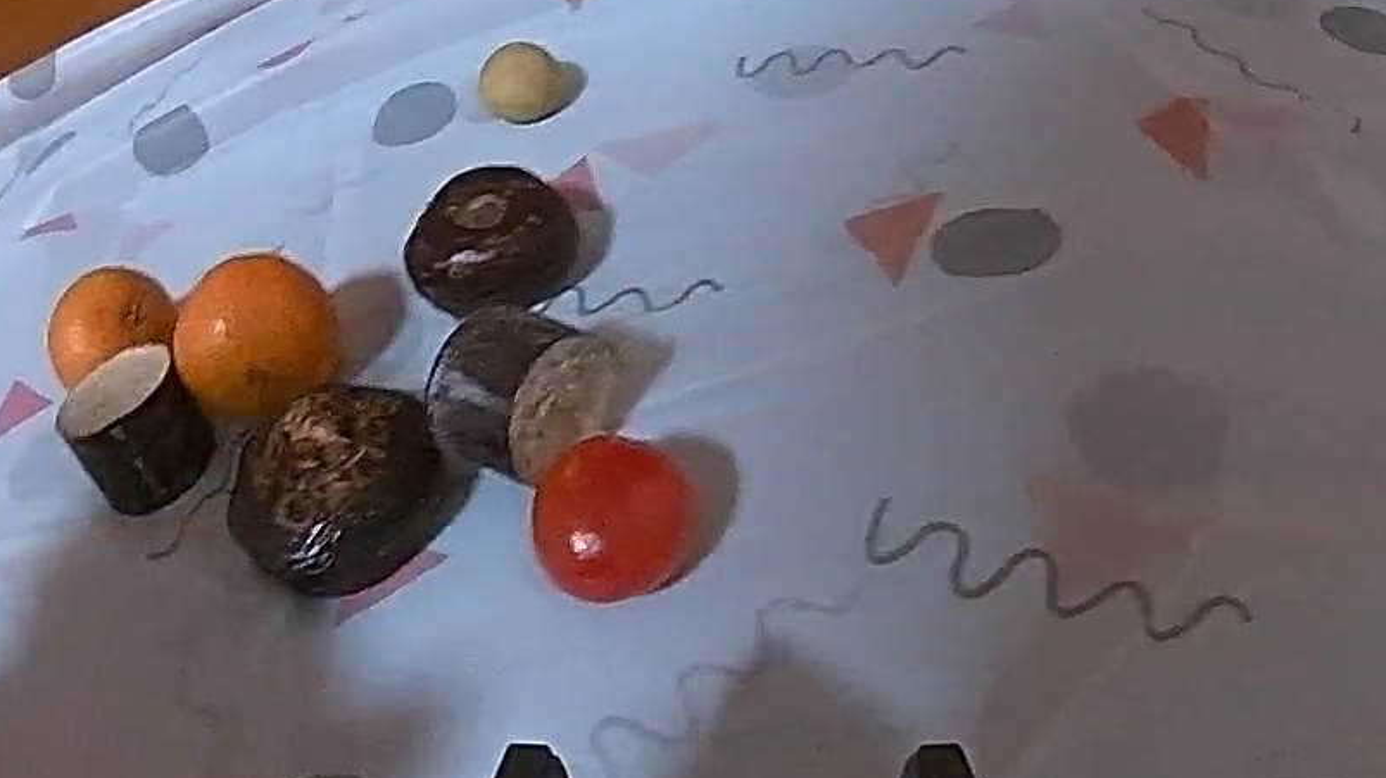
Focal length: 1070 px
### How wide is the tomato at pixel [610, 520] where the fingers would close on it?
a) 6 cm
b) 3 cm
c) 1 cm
b

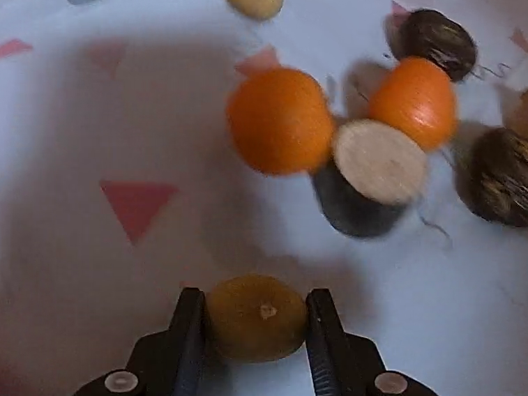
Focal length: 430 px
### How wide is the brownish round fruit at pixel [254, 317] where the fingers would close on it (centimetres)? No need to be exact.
3 cm

